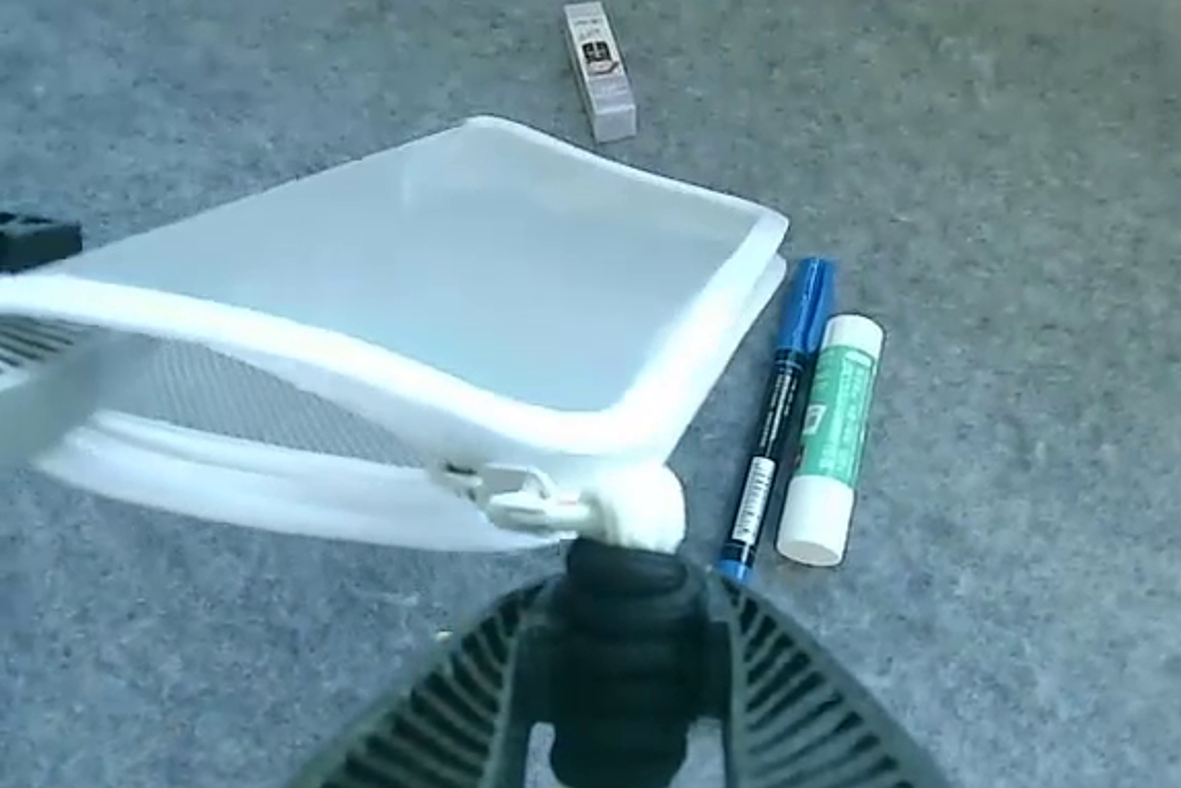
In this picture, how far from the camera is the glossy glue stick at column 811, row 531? 272 mm
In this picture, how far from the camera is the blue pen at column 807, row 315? 318 mm
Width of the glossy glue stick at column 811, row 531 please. 20 mm
